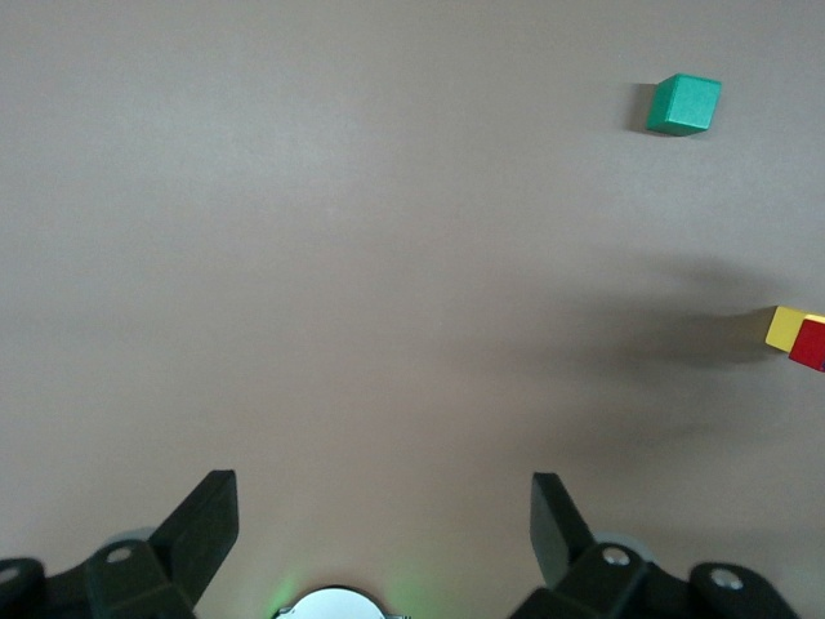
[request] I'm about to grab the green cube. How wide is it? In centimeters, please.
[reply] 6.8 cm
[request] what is distance between the yellow block at (785, 326) and the green cube at (683, 105)
In centimeters, please.
[reply] 29.7 cm
[request] Checking: how far is the yellow block from my camera right now? In centimeters, please.
[reply] 59.9 cm
